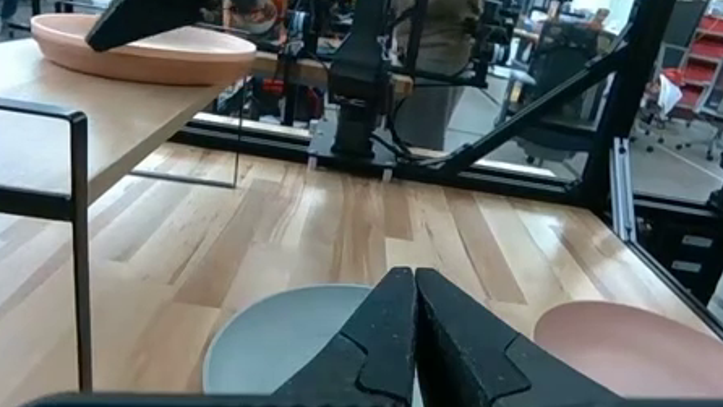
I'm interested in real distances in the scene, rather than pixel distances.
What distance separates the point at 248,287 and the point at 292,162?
13.61 inches

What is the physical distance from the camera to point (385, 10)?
69.0 cm

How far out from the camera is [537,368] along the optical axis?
0.064 metres

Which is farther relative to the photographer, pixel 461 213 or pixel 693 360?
pixel 461 213

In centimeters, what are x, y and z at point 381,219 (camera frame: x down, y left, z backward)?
(1.9, -2.5, -63.1)

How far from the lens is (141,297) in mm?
417

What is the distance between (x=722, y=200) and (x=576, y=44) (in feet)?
9.369

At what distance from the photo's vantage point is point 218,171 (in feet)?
2.278

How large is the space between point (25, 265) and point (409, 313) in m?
0.452

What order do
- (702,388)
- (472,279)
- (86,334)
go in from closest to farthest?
(86,334) < (702,388) < (472,279)

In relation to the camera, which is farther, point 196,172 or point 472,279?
point 196,172

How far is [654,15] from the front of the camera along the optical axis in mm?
732

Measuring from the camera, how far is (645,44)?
2.439 ft

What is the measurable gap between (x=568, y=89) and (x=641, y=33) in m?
0.128

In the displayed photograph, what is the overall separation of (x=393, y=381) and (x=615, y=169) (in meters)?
0.810

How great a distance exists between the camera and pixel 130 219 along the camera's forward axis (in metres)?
0.532

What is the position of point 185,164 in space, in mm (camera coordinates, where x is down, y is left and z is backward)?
(-51, 232, -696)

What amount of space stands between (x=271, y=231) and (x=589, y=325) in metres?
0.321

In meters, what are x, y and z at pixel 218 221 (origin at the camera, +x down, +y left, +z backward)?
(0.019, 0.152, -0.559)

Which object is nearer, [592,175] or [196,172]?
[196,172]

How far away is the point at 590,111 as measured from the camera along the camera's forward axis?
80.8cm

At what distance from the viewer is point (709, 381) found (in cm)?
41.3

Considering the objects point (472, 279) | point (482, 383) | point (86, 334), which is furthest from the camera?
point (472, 279)
